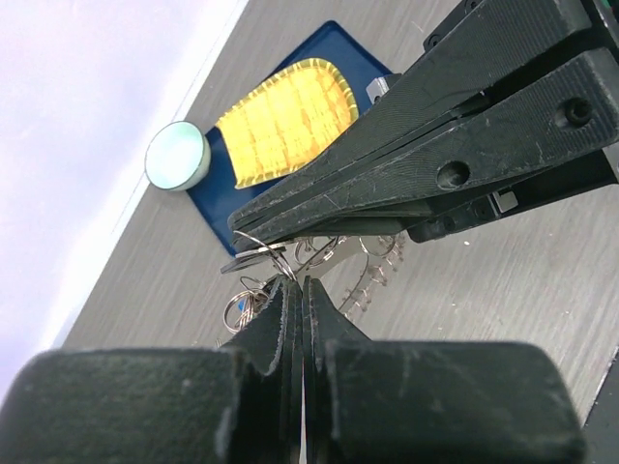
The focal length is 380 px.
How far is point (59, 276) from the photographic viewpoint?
625 mm

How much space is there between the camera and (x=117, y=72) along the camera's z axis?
566mm

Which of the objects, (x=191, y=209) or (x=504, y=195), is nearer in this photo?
(x=504, y=195)

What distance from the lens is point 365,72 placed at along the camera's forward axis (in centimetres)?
57.6

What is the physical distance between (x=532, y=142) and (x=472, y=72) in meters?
0.03

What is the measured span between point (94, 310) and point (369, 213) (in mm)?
647

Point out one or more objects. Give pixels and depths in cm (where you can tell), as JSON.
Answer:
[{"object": "pale green bowl", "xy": [177, 155], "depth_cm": 61.4}, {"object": "blue mat", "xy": [218, 198], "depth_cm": 60.9}, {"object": "keys", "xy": [253, 302]}]

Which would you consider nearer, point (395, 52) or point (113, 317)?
point (395, 52)

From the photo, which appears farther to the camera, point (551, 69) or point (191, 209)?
point (191, 209)

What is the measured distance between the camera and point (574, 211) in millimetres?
457

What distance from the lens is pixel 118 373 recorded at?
3.3 cm

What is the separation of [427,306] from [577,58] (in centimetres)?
42.8

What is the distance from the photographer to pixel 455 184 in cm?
11.4

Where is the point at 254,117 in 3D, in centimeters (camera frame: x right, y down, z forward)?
(-8.7, -18.3, 59.6)

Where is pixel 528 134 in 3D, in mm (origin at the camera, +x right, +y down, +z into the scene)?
(57, -26, 98)

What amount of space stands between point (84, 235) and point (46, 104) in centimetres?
22.0

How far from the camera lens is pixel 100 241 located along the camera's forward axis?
2.161ft

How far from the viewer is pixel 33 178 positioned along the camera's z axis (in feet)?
1.73
